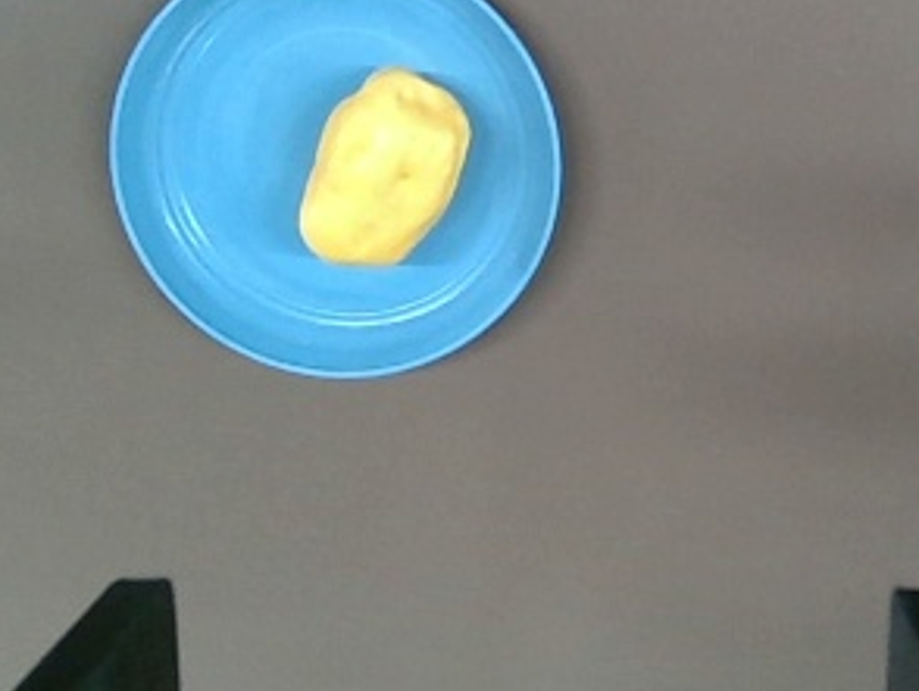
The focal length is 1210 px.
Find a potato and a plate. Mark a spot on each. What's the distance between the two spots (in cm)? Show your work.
Potato: at (386, 170), depth ≈ 50.2 cm
Plate: at (204, 182), depth ≈ 55.1 cm
Offset in the image plane ≈ 9.3 cm
Depth offset = 55.1 - 50.2 = 4.9 cm
Distance = sqrt(offset in the image plane^2 + depth offset^2) = sqrt(9.3^2 + 4.9^2) = 10.5 cm
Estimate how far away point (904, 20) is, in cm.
54.5
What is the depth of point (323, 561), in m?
0.60
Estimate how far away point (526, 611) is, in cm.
60.8
